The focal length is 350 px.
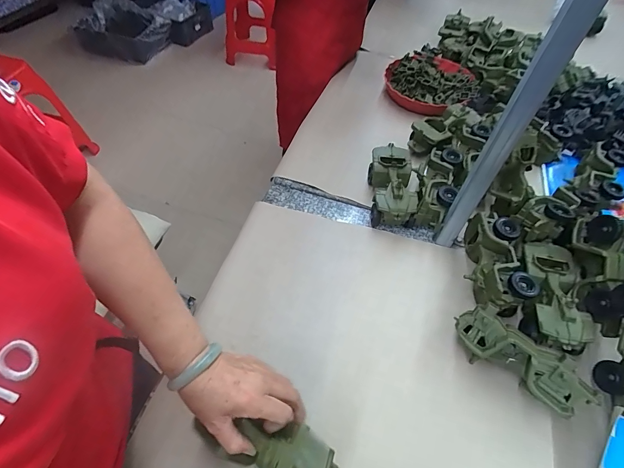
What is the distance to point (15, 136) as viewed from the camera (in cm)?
23.0

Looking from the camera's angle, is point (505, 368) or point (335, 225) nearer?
point (505, 368)

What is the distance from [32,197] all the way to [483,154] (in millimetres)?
546

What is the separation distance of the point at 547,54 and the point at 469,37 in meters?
0.832

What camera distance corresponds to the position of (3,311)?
0.561 ft

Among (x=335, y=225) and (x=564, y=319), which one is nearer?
(x=564, y=319)

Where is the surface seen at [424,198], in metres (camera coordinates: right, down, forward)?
(0.208, -0.066, 0.649)

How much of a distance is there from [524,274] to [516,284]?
25 millimetres

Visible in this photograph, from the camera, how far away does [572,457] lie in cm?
44.8

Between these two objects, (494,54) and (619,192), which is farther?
(494,54)

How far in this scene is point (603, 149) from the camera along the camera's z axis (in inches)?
30.44

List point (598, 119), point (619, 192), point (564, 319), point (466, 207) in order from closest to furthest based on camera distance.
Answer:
point (564, 319) → point (466, 207) → point (619, 192) → point (598, 119)

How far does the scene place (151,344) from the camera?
357 millimetres

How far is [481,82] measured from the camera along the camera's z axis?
0.927 meters

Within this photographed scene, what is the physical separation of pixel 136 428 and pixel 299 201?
1.550 ft

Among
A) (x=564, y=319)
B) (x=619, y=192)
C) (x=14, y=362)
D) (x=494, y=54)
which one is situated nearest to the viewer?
(x=14, y=362)

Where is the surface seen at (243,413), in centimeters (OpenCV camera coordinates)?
(-7.0, 18.4, 35.7)

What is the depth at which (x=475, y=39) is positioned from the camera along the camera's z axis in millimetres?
1057

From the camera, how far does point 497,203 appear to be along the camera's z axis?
2.374 ft

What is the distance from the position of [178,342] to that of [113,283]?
0.085m

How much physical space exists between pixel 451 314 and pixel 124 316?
18.73 inches

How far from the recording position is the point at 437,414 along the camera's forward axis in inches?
19.95

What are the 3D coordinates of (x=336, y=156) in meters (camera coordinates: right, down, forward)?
(0.078, -0.247, 1.111)
